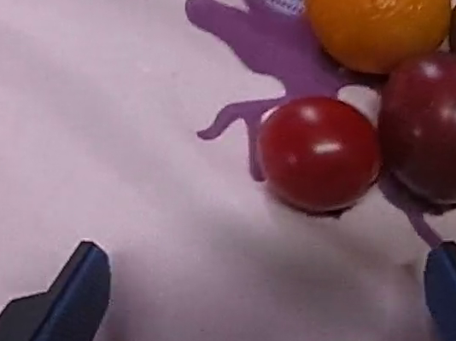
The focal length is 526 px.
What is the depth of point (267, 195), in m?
0.14
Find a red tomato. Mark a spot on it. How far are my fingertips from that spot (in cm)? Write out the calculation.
Where the fingertips would meet: at (264, 245), depth ≈ 13.1 cm
Red tomato: at (319, 153), depth ≈ 12.5 cm
Ahead = object depth - fingertip depth = 12.5 - 13.1 = -0.6 cm
Right of the fingertips ≈ 1.3 cm
Down from the fingertips ≈ -2.4 cm
Distance = sqrt(ahead^2 + right^2 + down^2) = sqrt((-0.6)^2 + 1.3^2 + (-2.4)^2) = 2.8 cm
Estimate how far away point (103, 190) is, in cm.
14.1
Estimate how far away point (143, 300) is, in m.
0.12
